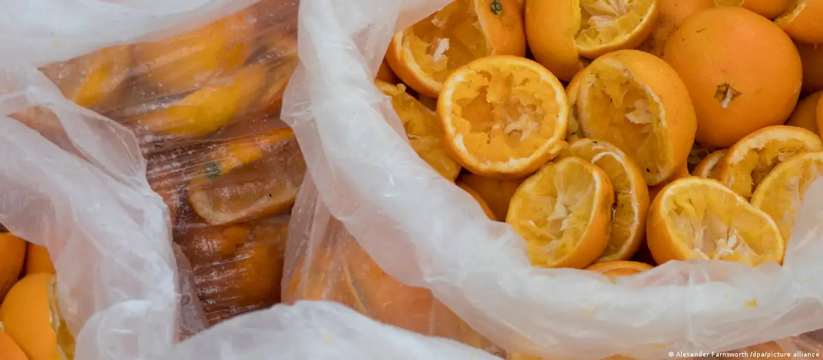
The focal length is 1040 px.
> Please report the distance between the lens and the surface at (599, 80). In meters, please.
0.568 meters
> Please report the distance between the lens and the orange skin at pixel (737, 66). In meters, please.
0.555 meters
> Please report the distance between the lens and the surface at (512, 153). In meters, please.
0.548 meters
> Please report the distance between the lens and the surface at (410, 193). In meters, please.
0.495 meters
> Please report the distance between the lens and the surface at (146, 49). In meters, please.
0.544 meters
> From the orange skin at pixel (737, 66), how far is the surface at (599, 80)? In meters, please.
0.073 meters
